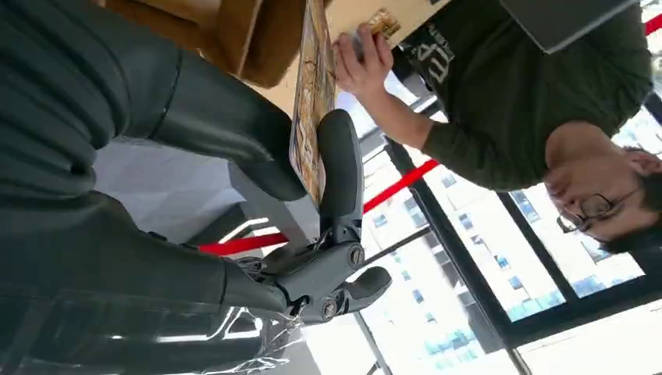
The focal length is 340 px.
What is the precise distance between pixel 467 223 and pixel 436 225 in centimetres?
26.5

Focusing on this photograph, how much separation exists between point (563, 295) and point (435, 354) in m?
1.207

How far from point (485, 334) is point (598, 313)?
85.3cm

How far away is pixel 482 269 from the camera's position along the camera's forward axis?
2946 millimetres

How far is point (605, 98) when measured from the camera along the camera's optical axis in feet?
2.231

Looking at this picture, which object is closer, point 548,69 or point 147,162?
point 548,69

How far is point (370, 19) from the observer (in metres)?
0.522

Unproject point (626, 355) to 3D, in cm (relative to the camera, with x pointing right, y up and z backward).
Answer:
(223.3, -125.1, -253.8)

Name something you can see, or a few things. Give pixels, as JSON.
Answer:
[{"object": "gold-patterned card", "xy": [311, 94]}]

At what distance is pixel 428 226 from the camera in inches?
129.16

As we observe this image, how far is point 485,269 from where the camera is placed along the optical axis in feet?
9.631

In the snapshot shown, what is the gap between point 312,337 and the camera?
2807 millimetres

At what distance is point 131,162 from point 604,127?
1943 millimetres

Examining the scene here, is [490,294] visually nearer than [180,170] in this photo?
No

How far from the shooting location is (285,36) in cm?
27.5

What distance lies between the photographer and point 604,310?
253.8 cm

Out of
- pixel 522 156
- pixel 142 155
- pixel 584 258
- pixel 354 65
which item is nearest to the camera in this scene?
pixel 354 65

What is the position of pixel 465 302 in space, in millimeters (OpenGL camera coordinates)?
(1212, -1020, -3041)
